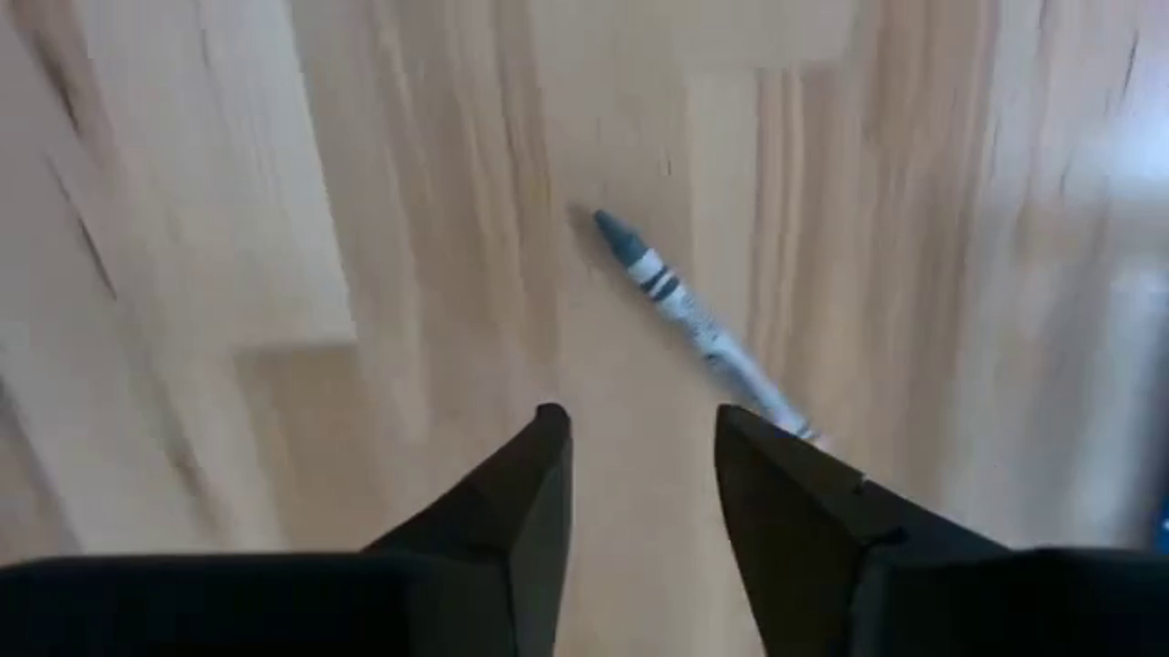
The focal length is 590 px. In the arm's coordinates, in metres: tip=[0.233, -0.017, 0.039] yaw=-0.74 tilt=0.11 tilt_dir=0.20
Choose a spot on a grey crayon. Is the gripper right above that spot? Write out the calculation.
Grey crayon: pixel (704, 329)
Where the gripper would land: (623, 344)
Offset right in the picture ≈ 0.022 m
Offset up in the picture ≈ 0.004 m
Picture right, in the arm's axes = (cos(yaw), sin(yaw)) = (cos(-0.74), sin(-0.74)) = (0.738, -0.674)
Picture up, in the arm's axes = (-sin(yaw), cos(yaw)) = (0.674, 0.738)
Move = offset right × picture right + offset up × picture up = 0.022 × (0.738, -0.674) + 0.004 × (0.674, 0.738) = (0.019, -0.012) m
Target = tip + move = (0.233, -0.017) + (0.019, -0.012) = (0.252, -0.029) m
Length of the move = √(0.019² + (-0.012)²) = 0.022 m
Lined up (within 0.02 m)? 0.022 ≥ 0.02, so no
